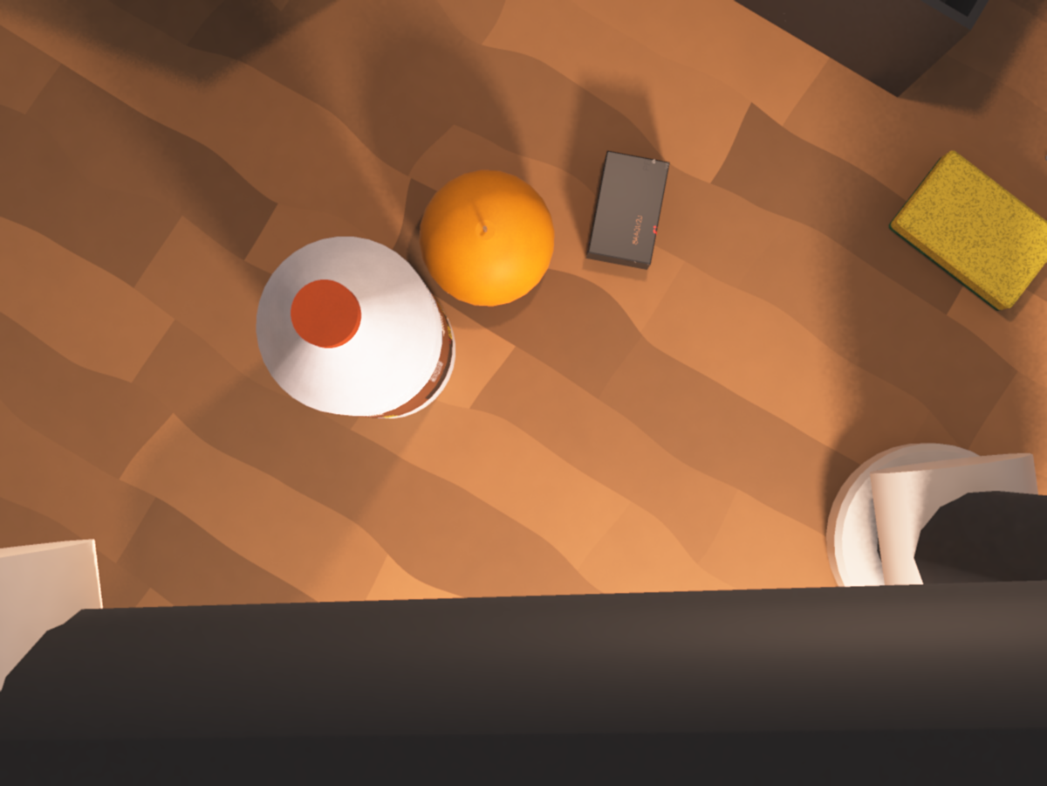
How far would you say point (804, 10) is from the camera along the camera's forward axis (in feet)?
3.164

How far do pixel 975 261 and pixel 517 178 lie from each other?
291mm

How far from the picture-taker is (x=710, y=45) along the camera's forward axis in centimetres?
102.0

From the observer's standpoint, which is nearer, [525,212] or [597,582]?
[525,212]

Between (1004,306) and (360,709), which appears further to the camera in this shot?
(1004,306)

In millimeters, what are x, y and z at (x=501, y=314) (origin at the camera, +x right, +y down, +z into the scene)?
(-14, -50, 1016)

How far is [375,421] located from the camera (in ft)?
3.330

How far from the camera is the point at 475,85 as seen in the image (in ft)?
3.347

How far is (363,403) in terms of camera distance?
0.776m

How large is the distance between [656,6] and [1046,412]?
361 mm

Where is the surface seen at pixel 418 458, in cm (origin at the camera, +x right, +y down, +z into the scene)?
(-6.7, 4.2, 101.4)

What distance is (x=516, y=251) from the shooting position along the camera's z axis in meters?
0.945

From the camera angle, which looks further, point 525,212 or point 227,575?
point 227,575

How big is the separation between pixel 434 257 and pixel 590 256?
0.106 meters

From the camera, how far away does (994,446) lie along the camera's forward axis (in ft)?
3.323

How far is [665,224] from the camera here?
40.06 inches

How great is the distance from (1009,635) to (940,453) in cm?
63.1
